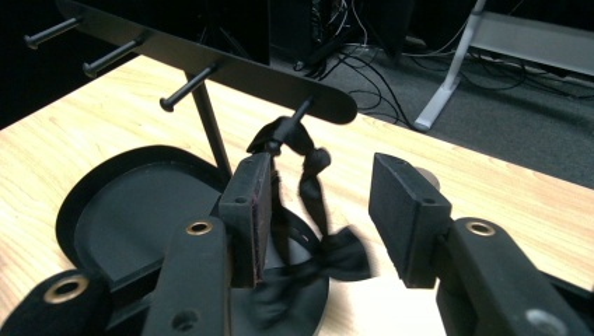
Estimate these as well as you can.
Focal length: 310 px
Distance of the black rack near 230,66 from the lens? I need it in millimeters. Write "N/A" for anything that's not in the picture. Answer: Roughly 177 millimetres
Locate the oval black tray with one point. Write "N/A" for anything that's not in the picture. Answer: 133,203
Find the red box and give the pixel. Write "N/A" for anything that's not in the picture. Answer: N/A
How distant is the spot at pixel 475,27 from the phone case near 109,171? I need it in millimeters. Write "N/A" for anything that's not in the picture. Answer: N/A
